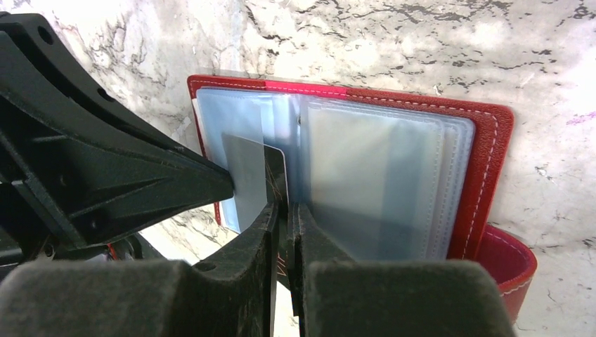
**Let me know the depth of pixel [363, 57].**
roughly 11.6 cm

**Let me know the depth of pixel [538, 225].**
roughly 9.8 cm

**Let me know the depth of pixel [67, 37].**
roughly 29.2 cm

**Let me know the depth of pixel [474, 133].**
roughly 9.7 cm

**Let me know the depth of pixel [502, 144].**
roughly 9.5 cm

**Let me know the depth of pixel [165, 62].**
roughly 20.1 cm

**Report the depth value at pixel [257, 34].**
roughly 14.5 cm

